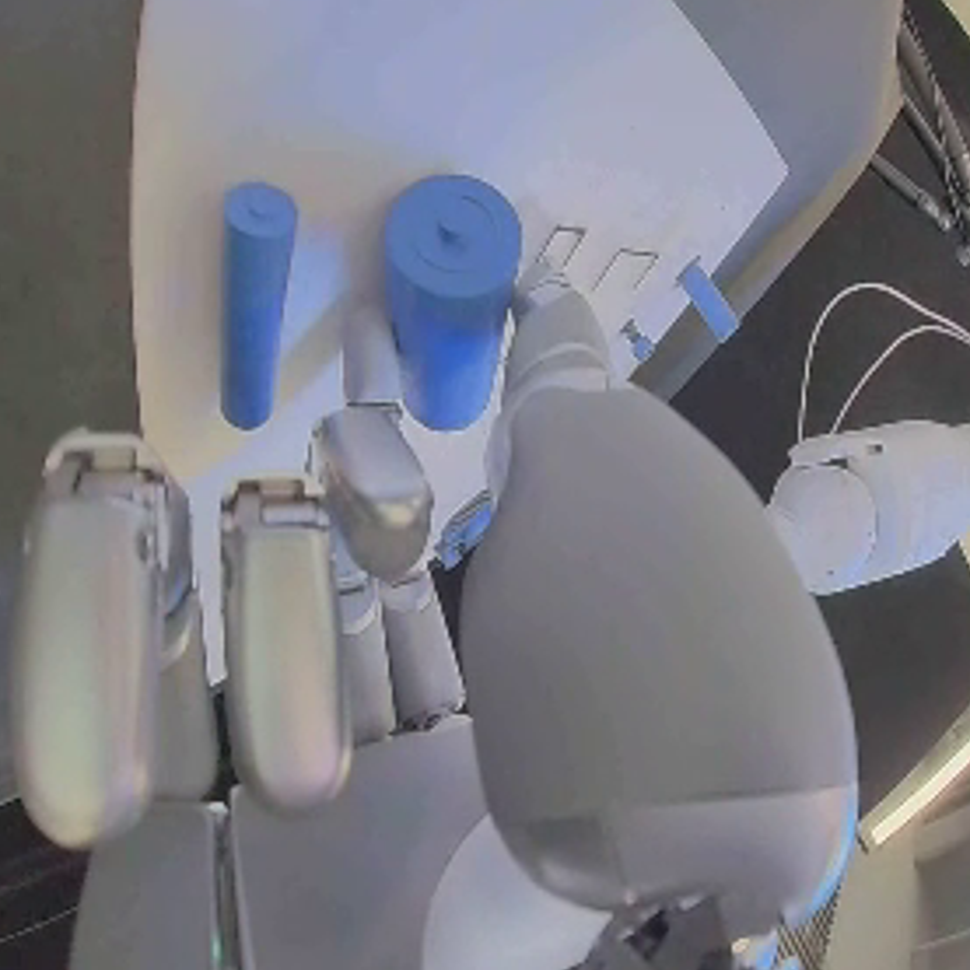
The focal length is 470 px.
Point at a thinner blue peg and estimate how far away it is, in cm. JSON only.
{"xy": [257, 295], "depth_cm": 8.4}
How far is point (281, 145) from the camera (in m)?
0.080
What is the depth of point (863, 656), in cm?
81.8
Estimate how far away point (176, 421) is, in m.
0.111
